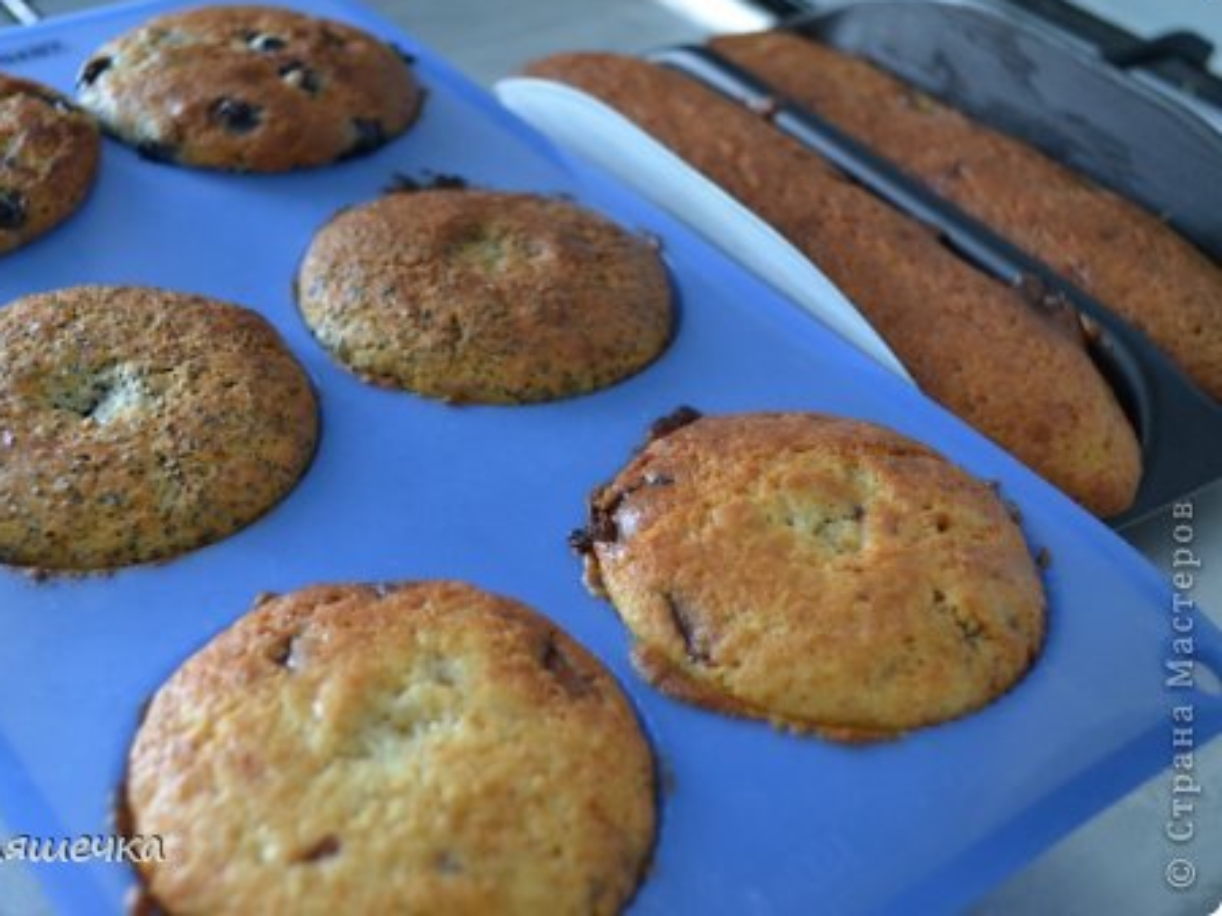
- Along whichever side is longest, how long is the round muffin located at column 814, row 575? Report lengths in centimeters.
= 7.5
